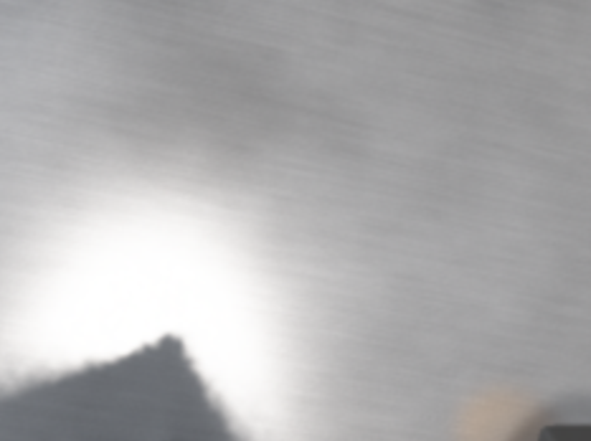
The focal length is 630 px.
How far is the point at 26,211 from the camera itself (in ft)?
0.54

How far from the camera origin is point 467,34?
16.2cm

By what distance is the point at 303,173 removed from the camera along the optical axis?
172 mm

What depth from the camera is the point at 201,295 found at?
184 mm
